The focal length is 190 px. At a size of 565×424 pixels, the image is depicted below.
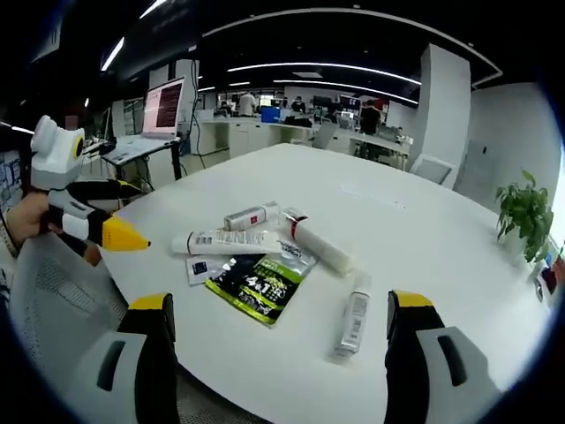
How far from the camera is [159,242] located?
30.8cm

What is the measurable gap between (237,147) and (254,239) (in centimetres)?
289.3

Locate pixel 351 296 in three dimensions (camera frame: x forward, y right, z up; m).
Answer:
(0.212, 0.093, -0.109)

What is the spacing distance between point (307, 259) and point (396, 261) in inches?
7.09

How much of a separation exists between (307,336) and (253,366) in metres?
0.074

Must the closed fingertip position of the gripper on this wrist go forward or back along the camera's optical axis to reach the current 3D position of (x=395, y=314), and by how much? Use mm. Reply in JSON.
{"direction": "back", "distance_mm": 55}

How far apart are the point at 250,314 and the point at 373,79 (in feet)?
21.010

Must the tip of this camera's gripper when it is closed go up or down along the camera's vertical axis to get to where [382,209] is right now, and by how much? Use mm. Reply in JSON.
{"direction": "up", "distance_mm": 63}

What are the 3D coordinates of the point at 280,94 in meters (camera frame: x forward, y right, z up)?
(5.150, 0.014, 3.763)

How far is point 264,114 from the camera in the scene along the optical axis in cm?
259.1

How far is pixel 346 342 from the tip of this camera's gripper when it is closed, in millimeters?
107

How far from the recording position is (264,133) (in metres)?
2.560

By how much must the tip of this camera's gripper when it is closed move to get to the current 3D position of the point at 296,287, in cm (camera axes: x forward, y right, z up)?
(12.2, 1.2, -5.1)

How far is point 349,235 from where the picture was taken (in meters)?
0.368

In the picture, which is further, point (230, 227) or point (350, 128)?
point (350, 128)

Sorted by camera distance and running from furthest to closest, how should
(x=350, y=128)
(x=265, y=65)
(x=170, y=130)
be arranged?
(x=265, y=65) > (x=350, y=128) > (x=170, y=130)

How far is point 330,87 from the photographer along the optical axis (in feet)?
15.891

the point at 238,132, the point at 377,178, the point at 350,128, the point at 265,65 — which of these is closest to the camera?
the point at 377,178

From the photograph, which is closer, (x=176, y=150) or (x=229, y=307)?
(x=229, y=307)

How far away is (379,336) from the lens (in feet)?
0.587

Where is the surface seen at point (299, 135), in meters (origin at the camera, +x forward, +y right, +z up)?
(2.885, 0.326, 1.263)

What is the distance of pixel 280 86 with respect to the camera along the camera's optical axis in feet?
16.439

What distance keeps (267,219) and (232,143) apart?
286.4 cm

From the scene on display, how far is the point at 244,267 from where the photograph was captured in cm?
27.7

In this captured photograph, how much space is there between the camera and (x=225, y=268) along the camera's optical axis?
27.1 centimetres

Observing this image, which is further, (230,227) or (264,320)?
(230,227)

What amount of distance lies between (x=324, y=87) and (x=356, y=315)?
20.974 feet
